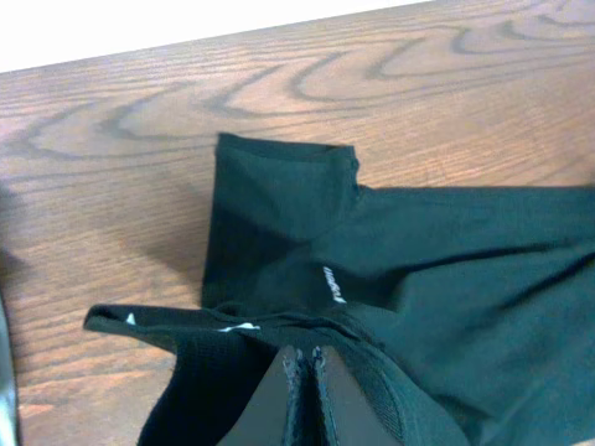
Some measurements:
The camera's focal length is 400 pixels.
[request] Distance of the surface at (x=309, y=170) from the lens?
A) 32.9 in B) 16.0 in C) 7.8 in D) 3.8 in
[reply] B) 16.0 in
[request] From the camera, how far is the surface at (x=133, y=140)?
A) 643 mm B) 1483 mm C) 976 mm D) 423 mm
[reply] D) 423 mm
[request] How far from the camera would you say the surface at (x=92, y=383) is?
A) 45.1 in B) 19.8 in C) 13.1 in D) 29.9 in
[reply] C) 13.1 in
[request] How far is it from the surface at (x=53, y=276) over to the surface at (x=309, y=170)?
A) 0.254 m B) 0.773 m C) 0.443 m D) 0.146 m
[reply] A) 0.254 m
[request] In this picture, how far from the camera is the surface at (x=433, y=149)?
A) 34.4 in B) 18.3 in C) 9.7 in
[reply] B) 18.3 in
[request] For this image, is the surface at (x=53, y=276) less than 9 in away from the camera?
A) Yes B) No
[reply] B) No
